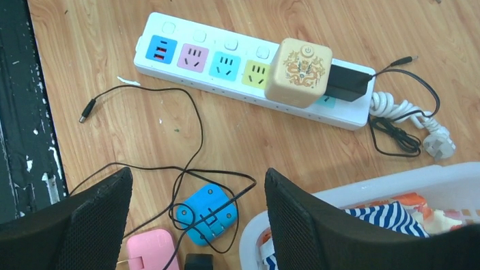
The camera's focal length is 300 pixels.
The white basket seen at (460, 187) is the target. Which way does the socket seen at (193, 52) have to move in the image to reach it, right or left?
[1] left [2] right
2
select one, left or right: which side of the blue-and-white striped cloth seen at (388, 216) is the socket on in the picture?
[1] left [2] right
1
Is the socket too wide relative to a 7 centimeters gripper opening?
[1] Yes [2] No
2
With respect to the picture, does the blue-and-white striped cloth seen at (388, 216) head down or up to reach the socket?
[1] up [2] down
1
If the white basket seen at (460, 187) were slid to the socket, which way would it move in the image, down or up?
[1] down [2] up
2
